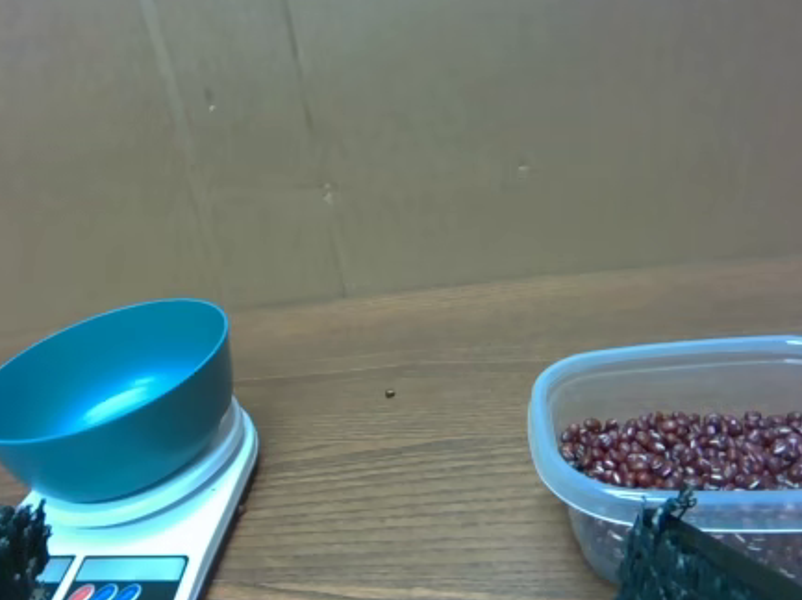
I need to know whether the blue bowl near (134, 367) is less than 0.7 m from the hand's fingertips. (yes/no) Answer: Yes.
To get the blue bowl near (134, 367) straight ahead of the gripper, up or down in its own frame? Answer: Down.
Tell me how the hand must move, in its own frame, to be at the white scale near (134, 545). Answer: 0.117 m to the left, then 0.189 m down, then 0.184 m forward.
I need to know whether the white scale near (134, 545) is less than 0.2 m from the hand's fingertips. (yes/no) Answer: No.
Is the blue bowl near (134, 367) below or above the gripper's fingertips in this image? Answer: Above.
